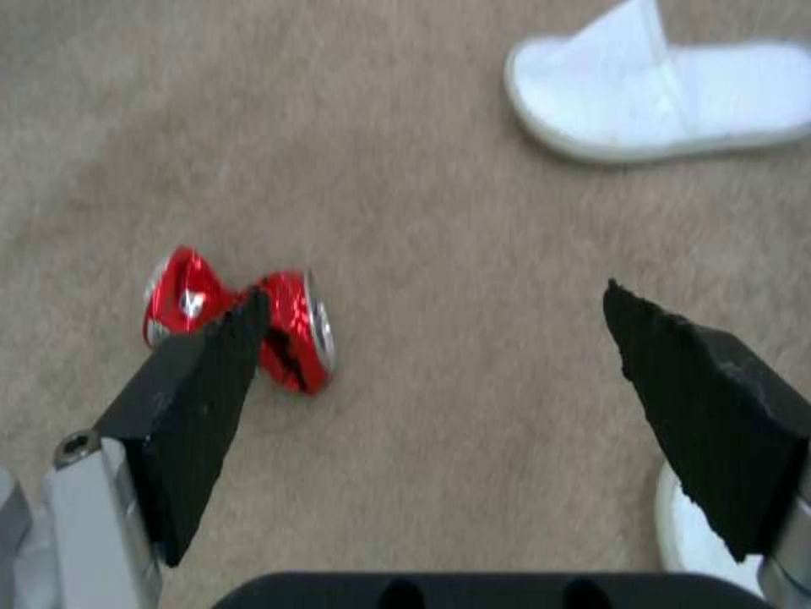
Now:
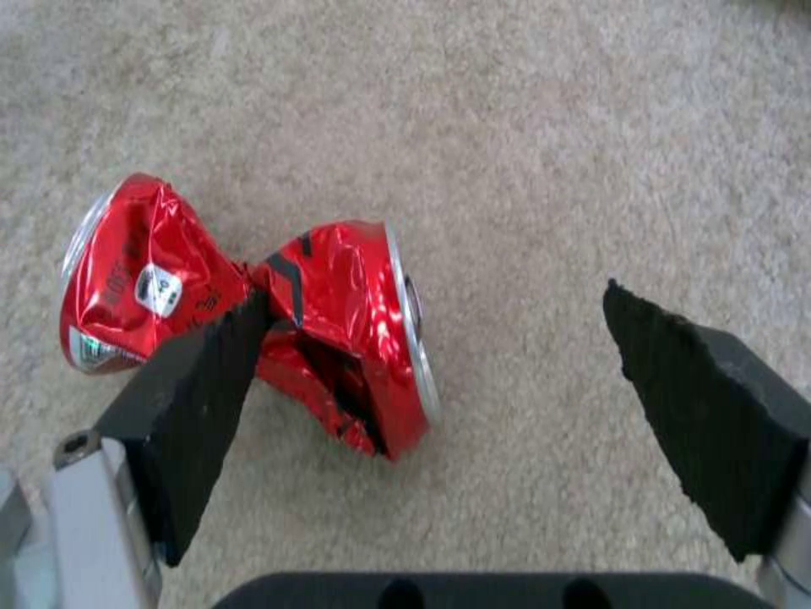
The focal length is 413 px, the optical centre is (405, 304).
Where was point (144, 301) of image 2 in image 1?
[184, 309]
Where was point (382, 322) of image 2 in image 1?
[301, 316]
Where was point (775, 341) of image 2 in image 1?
[527, 339]
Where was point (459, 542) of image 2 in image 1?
[348, 445]
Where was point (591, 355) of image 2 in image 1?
[427, 347]
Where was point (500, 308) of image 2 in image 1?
[379, 322]
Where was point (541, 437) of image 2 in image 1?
[397, 390]
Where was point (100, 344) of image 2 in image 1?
[160, 331]
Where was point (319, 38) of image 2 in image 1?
[284, 168]
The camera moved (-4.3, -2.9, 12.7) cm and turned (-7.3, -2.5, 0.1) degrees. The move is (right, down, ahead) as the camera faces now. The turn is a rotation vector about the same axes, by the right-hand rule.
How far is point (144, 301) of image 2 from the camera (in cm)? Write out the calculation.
Same point in image 1: (184, 309)
Lens distortion: small
With the camera's turn undone = (184, 309) rotated by (7.3, 2.5, -0.1) degrees = (205, 257)
Shift in x = 205 - 144 = 61 px
Pixels from centre = 205 - 405 = -200 px
Depth = (focal length × move right - pixels from centre × move ahead) / shift = (413 × (-4.3) - (-200) × 12.7) / 61 = (-1775.9 - (-2540)) / 61 = 764.1 / 61 = 12.5 cm
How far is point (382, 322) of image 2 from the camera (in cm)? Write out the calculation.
Same point in image 1: (301, 316)
Lens distortion: small
With the camera's turn undone = (301, 316) rotated by (7.3, 2.5, -0.1) degrees = (320, 264)
Shift in x = 320 - 382 = -62 px
Pixels from centre = 320 - 405 = -85 px
Depth = (focal length × move right - pixels from centre × move ahead) / shift = (413 × (-4.3) - (-85) × 12.7) / (-62) = (-1775.9 - (-1079.5)) / (-62) = -696.4 / (-62) = 11.2 cm
